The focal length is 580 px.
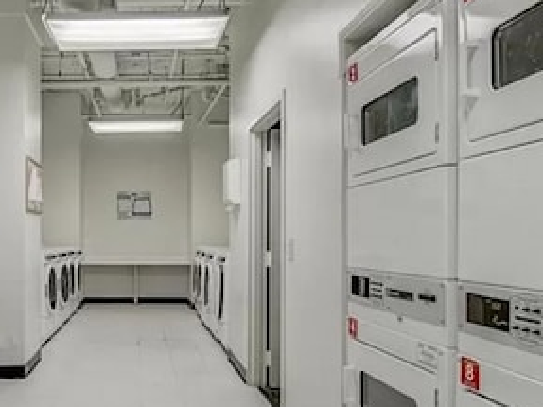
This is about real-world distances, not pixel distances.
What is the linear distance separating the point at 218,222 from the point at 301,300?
21.2 ft

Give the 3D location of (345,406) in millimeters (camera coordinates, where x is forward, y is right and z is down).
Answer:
(2553, 307, 873)

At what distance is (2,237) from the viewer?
14.8ft

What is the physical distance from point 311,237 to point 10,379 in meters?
2.96

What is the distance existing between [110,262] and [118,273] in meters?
0.49

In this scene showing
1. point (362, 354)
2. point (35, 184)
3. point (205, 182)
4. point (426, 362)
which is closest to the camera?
point (426, 362)

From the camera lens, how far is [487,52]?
5.56ft

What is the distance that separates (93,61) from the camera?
6.13 meters

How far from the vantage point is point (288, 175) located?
3630mm

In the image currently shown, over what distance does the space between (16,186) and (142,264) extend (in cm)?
538

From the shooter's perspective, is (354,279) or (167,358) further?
(167,358)

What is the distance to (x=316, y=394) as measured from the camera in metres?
2.94

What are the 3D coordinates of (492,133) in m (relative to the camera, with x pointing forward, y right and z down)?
(1.66, 0.54, -0.17)

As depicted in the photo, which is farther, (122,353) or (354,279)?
(122,353)

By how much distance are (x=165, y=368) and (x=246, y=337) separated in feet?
3.08

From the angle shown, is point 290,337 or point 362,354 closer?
point 362,354

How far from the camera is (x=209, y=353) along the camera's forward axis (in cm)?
591

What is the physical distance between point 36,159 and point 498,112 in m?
4.60

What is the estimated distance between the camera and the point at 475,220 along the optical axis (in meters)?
1.71

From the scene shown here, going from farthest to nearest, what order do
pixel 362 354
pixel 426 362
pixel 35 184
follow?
pixel 35 184
pixel 362 354
pixel 426 362

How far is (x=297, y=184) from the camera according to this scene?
3407mm

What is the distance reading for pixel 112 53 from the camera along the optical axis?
20.3ft

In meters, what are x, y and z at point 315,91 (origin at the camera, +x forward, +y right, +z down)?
(3.07, 0.19, -0.54)
